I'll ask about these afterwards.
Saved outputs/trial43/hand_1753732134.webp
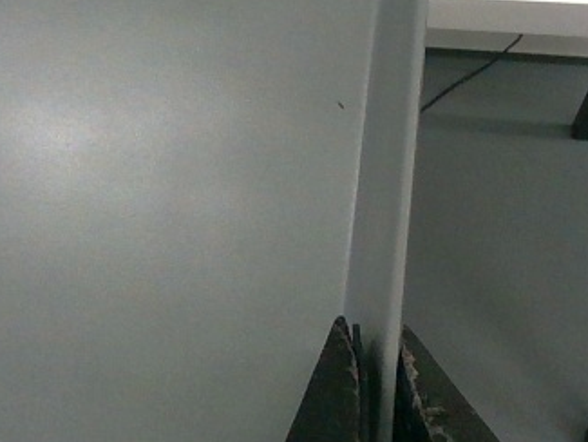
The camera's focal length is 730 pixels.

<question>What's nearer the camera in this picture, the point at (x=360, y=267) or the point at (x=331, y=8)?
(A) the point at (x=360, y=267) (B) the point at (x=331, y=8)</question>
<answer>A</answer>
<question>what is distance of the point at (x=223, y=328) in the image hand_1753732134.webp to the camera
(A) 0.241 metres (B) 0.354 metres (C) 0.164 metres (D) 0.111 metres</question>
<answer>D</answer>
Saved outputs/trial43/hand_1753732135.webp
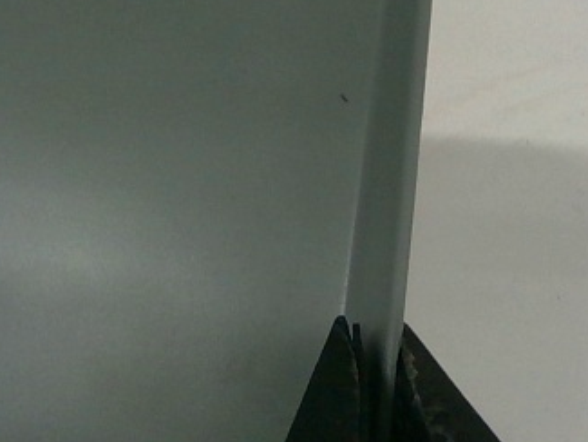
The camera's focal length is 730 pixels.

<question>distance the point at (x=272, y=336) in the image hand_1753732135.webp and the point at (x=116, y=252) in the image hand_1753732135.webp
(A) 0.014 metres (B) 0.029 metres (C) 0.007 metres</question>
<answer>B</answer>
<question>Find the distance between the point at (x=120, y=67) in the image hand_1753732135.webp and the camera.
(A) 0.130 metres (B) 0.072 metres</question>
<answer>A</answer>
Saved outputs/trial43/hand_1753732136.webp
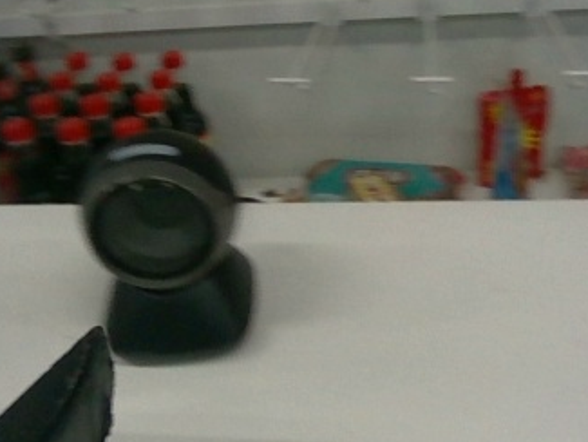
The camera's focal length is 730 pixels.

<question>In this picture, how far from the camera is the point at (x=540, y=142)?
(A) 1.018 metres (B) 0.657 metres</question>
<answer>A</answer>
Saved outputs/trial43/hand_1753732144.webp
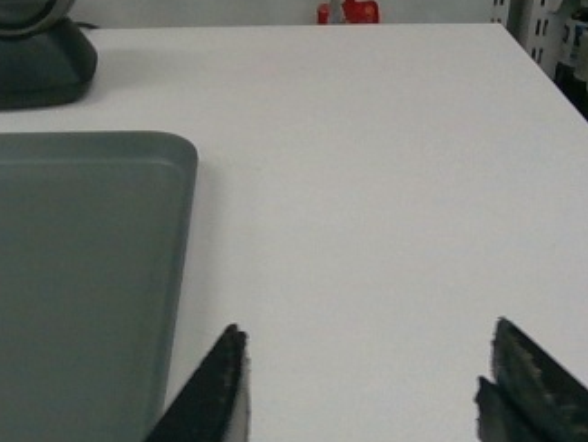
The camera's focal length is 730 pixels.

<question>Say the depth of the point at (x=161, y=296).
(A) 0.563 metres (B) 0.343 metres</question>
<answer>B</answer>
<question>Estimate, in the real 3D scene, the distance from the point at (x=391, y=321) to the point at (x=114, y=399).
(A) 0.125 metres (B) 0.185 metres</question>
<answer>A</answer>
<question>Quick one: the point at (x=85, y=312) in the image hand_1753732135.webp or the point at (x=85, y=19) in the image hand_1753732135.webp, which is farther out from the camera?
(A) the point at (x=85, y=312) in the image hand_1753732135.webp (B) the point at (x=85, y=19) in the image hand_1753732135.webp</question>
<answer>B</answer>
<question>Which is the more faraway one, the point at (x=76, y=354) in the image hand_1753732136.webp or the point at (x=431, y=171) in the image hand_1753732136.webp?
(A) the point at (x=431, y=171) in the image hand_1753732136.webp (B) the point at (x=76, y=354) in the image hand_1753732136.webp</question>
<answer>A</answer>
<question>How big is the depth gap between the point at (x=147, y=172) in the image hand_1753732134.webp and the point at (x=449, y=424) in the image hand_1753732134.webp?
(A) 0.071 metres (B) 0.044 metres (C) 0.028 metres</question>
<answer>B</answer>
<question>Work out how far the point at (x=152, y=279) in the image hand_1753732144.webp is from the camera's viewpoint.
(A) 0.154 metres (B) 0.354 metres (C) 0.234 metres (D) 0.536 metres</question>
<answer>B</answer>
